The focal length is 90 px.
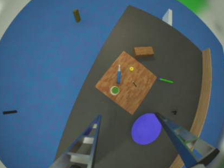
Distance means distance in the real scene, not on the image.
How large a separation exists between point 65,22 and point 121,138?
2.151 meters

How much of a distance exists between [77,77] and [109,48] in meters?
0.966

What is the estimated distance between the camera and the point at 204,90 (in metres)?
0.532

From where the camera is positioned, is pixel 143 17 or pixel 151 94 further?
pixel 143 17

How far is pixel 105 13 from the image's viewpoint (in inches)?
62.02

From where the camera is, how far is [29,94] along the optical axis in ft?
4.101

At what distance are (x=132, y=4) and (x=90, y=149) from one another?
9.027 feet

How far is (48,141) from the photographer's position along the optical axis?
1.167 m

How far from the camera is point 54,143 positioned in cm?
117.5

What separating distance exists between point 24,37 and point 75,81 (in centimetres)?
198.6

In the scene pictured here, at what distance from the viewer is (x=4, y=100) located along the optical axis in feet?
3.762

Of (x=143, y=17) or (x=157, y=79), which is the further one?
(x=143, y=17)

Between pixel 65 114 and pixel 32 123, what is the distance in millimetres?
807

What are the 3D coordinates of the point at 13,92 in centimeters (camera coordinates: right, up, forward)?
(-211.9, -17.2, 121.2)

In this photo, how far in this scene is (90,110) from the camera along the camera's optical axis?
0.491 metres

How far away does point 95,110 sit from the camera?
493mm

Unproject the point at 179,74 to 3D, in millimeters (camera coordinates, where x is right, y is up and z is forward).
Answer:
(492, 72, 563)

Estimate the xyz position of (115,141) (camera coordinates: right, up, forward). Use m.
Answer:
(0.024, -0.337, 0.475)

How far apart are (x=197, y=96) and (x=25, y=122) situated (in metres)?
2.563

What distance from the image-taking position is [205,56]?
1.894ft
